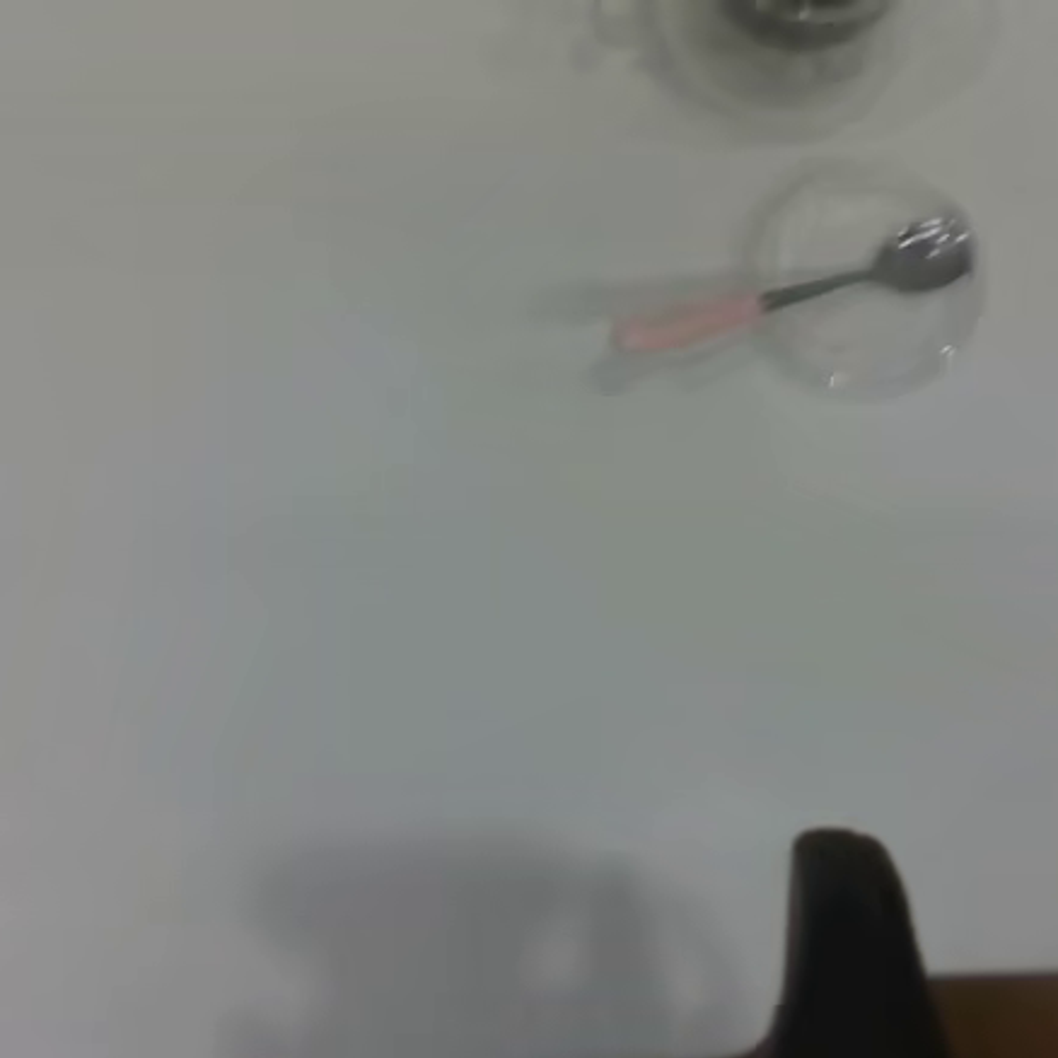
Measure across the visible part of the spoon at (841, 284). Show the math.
True size ≈ 13.0 cm
Opposite edges: (640, 352), (972, 240)
Size in the image = √((972 - 640)² + (352 - 240)²) = 350 px
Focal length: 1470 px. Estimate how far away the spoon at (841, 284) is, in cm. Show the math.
Distance = focal length × true size / size in the image = 1470 × 13.0 / 350 = 54.6 cm
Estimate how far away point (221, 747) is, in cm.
51.2
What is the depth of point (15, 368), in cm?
52.9
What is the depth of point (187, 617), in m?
0.518
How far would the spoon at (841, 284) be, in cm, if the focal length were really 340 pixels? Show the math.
Distance = focal length × true size / size in the image = 340 × 13.0 / 350 = 12.6 cm
